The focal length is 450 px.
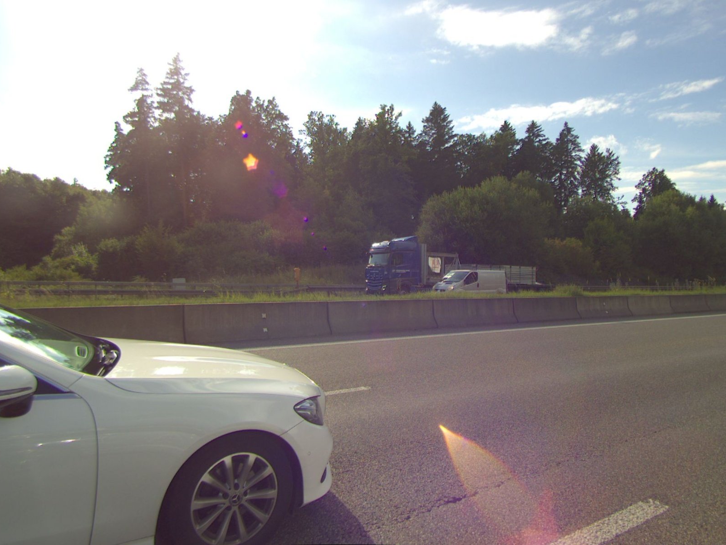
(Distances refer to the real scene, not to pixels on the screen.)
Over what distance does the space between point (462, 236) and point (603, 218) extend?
32914mm

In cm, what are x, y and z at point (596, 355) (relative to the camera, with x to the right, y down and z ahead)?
(436, 149, 853)

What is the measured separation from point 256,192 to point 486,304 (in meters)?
69.3

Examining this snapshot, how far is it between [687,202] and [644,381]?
82253mm

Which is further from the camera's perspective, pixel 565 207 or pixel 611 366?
pixel 565 207

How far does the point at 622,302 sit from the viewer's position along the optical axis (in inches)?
748

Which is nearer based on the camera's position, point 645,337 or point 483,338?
point 483,338

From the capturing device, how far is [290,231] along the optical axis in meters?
47.1

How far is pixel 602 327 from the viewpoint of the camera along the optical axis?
13.0 meters

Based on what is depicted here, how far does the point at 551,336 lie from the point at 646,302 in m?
11.7

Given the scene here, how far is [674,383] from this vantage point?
644 cm

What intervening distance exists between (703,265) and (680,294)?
58.9m

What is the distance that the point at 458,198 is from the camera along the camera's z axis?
46.6 m

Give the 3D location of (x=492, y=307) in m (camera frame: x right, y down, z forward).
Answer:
(4.20, 1.10, 14.67)

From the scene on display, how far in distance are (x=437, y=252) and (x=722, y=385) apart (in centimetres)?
2282

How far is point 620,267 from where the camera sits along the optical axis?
64189mm

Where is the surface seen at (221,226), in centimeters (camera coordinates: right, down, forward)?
(-1484, -464, 4621)

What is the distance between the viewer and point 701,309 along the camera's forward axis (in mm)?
20331

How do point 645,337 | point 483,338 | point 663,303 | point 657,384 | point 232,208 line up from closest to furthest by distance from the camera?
1. point 657,384
2. point 483,338
3. point 645,337
4. point 663,303
5. point 232,208

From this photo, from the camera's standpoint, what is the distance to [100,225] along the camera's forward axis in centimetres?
7365

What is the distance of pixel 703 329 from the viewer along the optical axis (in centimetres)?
1328

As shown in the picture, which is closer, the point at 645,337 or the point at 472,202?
the point at 645,337

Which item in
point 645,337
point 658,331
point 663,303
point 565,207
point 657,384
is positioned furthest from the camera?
point 565,207
